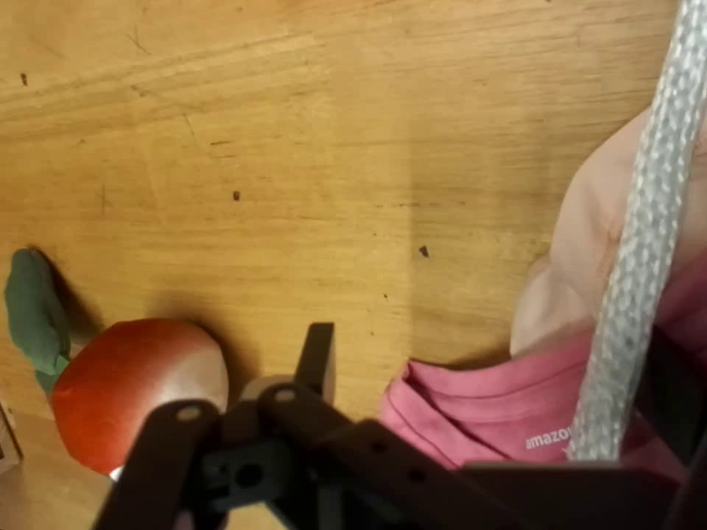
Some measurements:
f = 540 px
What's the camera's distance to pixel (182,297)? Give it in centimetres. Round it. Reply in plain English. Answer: Around 29 centimeters.
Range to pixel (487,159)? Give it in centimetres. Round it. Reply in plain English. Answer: The camera is 19 centimeters from pixel (487,159).
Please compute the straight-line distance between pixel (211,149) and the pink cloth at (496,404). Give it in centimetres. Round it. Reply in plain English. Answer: Roughly 16 centimeters in a straight line.
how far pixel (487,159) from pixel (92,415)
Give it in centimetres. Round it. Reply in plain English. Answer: Around 19 centimeters.
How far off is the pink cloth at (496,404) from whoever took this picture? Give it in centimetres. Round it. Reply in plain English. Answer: Its depth is about 19 centimeters.
